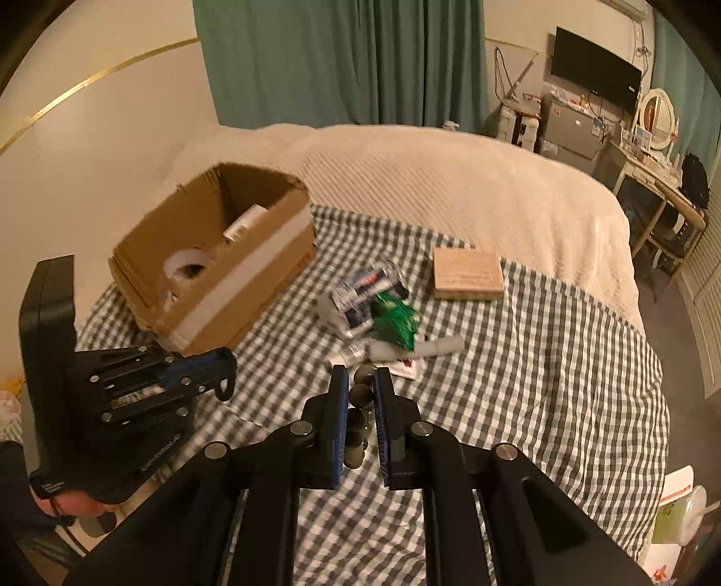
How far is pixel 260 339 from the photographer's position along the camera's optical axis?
36.8 centimetres

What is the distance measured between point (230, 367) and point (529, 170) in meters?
0.64

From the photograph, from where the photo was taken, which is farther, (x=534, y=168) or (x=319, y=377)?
(x=534, y=168)

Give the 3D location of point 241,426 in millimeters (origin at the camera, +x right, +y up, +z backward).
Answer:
(-132, -137, -269)

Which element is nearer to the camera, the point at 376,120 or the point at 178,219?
the point at 178,219

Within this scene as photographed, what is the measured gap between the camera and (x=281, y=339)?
1.180 feet

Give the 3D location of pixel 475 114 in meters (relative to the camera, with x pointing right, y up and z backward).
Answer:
(0.877, 1.428, -1.630)

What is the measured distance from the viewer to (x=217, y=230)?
1.558 feet

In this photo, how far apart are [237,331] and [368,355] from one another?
172 millimetres

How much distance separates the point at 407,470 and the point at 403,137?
67.0 centimetres

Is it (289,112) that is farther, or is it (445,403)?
(289,112)

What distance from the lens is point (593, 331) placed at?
304 millimetres

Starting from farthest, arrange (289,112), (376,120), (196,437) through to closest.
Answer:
(376,120) > (289,112) > (196,437)

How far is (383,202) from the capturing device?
1.592 feet

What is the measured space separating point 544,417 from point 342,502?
0.26 metres

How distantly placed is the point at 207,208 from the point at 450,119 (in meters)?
2.12

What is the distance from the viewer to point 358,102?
175.6 cm

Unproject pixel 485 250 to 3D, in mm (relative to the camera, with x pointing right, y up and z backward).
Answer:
(204, 84, -415)

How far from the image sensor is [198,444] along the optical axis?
0.788 ft

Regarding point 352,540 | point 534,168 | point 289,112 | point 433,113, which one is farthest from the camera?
point 433,113

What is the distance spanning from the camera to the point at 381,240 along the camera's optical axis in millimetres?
454

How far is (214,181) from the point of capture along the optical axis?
41.8 centimetres

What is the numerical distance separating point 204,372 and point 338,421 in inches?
4.75
